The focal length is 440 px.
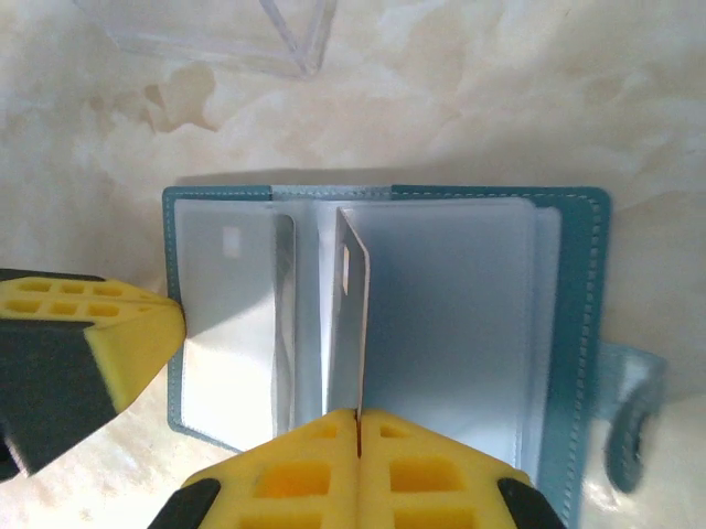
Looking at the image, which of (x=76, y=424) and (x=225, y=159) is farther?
(x=225, y=159)

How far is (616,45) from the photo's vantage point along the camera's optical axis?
113mm

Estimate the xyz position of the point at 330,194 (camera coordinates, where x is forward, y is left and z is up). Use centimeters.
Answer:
(15.1, 0.8, 2.6)

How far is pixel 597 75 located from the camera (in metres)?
0.115

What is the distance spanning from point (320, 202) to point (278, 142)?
29 millimetres

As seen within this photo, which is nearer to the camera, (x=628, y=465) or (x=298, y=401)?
(x=628, y=465)

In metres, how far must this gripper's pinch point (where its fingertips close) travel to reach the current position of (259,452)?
0.028

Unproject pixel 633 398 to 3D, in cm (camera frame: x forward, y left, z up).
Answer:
(11.6, -7.6, -3.5)

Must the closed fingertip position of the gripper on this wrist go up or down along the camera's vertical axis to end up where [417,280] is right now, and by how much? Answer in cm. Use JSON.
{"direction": "up", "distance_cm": 3.2}

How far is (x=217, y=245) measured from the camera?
0.171 meters

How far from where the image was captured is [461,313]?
0.413 feet

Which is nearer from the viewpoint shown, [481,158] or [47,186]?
[481,158]

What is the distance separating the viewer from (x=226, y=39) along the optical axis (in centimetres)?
16.5

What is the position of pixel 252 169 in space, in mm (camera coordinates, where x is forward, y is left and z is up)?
(165, 38, 38)

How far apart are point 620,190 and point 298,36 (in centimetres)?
11.5

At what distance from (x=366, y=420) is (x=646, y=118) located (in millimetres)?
104

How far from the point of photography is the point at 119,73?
0.192 m

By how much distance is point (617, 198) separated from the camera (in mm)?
115

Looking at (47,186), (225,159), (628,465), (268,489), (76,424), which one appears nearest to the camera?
(268,489)

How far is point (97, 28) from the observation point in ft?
0.644

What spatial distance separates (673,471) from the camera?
113mm

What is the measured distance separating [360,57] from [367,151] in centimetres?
3.1

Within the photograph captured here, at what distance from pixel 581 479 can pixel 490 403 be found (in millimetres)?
32

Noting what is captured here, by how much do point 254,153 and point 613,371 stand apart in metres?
0.138

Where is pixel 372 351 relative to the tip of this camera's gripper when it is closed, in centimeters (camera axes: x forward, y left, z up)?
(4.1, -0.5, 1.0)

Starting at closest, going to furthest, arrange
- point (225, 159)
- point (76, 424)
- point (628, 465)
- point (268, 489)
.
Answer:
point (268, 489), point (628, 465), point (76, 424), point (225, 159)

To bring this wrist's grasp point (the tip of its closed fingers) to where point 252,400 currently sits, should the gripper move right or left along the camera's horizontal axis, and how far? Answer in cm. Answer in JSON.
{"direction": "left", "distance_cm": 4.0}
